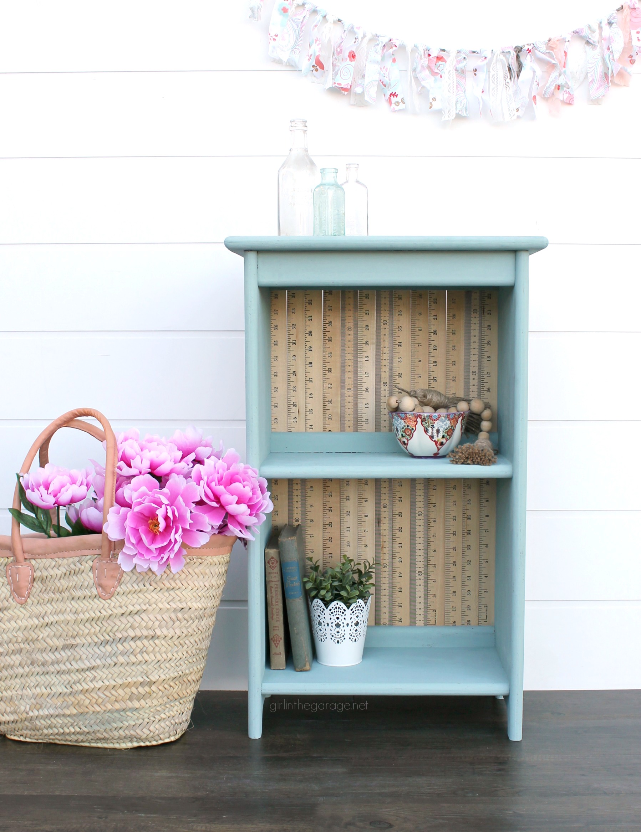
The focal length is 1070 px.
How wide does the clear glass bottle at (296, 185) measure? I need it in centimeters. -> 5.8 cm.
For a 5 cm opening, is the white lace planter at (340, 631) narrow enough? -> No.
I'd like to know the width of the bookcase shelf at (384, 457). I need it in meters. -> 0.415 m.
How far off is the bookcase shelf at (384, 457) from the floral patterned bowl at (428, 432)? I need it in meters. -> 0.101 m.
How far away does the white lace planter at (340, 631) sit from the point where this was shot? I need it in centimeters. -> 172.6 cm.
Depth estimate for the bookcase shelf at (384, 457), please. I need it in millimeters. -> 1749 mm.
